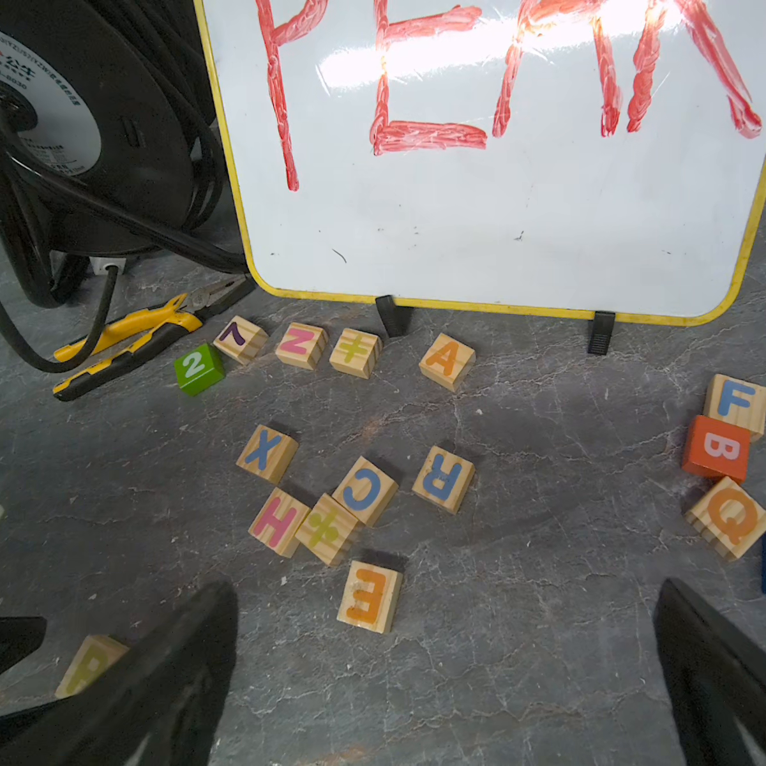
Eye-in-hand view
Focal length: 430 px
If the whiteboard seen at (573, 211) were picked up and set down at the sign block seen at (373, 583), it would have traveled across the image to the left.
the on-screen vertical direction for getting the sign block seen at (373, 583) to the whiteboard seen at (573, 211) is up
